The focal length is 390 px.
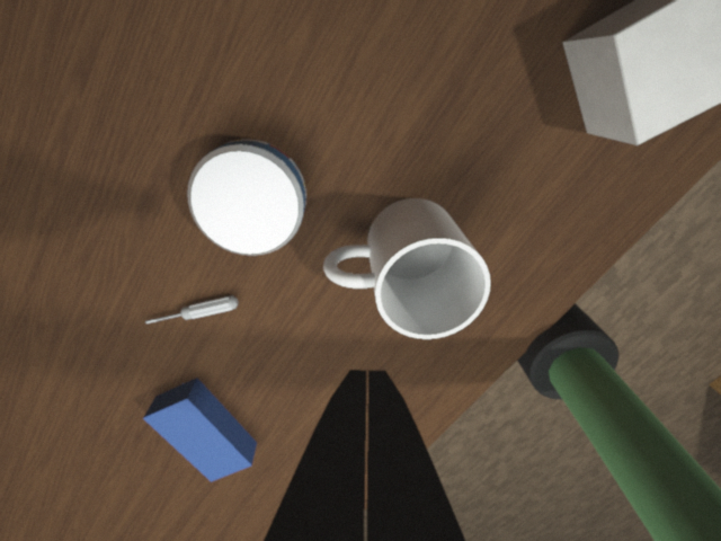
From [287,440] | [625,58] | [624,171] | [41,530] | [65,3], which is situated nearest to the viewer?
[625,58]

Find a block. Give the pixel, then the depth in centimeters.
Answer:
[202, 429], 39.8 centimeters

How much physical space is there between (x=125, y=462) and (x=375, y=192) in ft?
1.402

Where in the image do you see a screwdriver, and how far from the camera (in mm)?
[203,309], 354 mm

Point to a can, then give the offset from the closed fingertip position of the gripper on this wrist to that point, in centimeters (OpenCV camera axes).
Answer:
(247, 196), offset (-8.6, -9.9, 13.4)

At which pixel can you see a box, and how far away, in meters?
(647, 68), 0.237 meters

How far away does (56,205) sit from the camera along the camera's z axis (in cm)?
31.9

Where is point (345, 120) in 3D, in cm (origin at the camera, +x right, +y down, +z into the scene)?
(-1.2, -11.5, 29.9)

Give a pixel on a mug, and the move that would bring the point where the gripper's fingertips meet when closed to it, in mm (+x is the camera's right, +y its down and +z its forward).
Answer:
[420,276], offset (52, -39, 206)

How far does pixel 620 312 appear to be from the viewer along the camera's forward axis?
132.4 centimetres

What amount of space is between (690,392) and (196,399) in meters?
1.848

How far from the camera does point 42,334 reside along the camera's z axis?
1.224 feet

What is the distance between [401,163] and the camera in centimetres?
31.6

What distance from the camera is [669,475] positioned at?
263mm

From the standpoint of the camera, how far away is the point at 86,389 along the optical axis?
406mm

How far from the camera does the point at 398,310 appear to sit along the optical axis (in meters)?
0.302

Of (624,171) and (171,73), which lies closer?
(171,73)

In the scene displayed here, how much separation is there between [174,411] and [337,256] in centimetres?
23.7

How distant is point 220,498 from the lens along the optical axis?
1.621ft

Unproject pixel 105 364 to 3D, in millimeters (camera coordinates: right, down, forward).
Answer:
(-255, 94, 392)

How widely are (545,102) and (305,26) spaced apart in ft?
0.611

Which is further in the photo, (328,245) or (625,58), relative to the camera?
(328,245)
